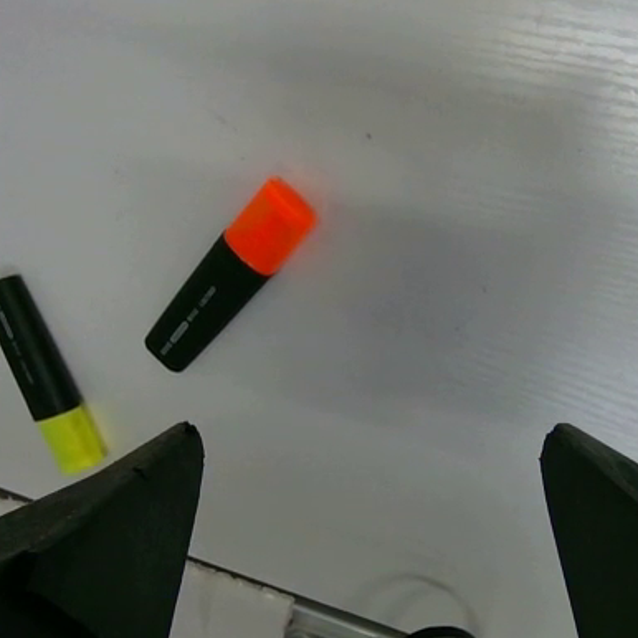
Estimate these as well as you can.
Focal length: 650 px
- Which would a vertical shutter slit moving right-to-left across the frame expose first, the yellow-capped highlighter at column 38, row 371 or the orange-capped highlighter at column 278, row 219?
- the orange-capped highlighter
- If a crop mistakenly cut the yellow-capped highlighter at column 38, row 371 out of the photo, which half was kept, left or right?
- right
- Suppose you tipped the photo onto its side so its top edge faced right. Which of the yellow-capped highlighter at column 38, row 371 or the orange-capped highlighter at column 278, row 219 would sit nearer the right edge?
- the orange-capped highlighter
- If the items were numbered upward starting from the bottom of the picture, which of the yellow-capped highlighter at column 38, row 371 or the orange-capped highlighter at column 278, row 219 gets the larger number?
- the orange-capped highlighter
